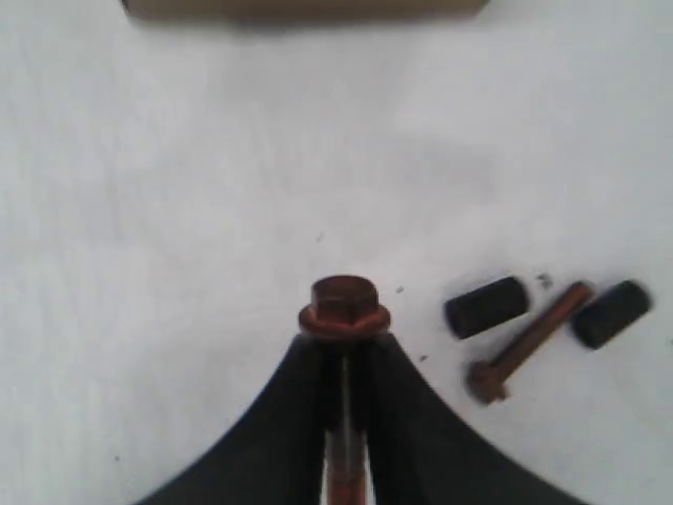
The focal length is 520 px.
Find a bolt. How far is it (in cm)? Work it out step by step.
Location: (487, 378)
Endpoints: (475, 395), (586, 284)
Size in the image = √((586 − 475)² + (395 − 284)²) = 157 px
Physical size ≈ 8.6 cm
Distance from the camera = focal length × physical size / size in the image = 520 × 8.6 / 157 = 28.5 cm
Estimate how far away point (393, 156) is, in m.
0.270
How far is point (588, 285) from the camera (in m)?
0.291
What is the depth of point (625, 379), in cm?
29.4
